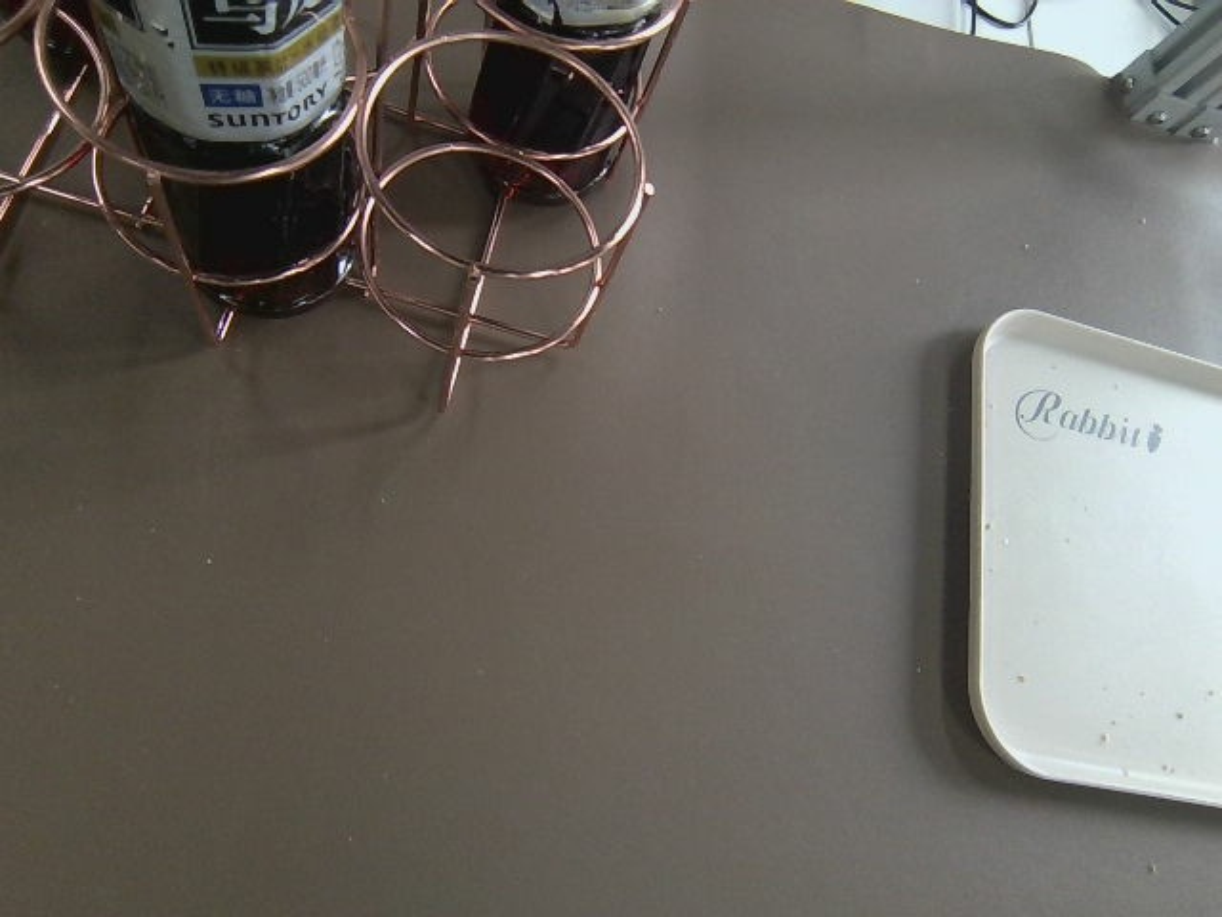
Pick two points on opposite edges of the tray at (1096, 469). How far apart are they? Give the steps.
Actual size: about 22.0 cm
Edges: (1095, 331), (1095, 786)
Apparent size = 786 - 331 = 455 px
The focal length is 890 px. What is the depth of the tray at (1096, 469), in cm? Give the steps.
Distance from the camera = focal length * actual size / apparent size = 890 * 22.0 / 455 = 43.0 cm
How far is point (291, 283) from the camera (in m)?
0.321
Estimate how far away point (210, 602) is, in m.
0.315
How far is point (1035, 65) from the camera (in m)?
0.510
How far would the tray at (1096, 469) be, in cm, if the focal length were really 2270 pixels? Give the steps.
Distance from the camera = focal length * actual size / apparent size = 2270 * 22.0 / 455 = 109.8 cm
